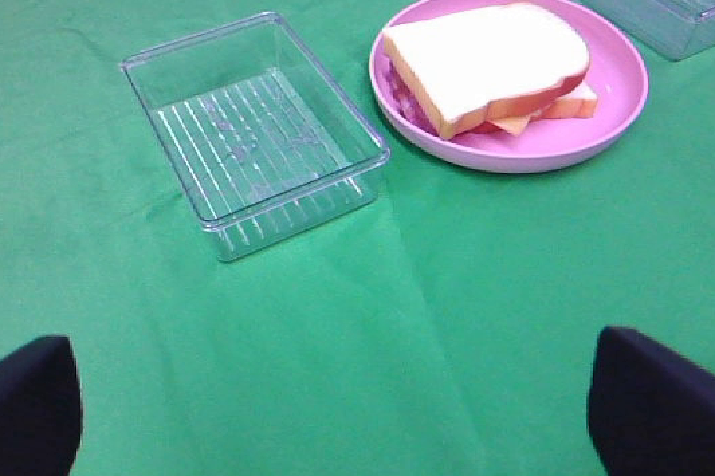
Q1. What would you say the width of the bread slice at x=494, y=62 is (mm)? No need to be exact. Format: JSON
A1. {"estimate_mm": 141}

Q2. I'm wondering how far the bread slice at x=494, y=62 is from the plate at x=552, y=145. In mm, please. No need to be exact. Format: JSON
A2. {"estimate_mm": 77}

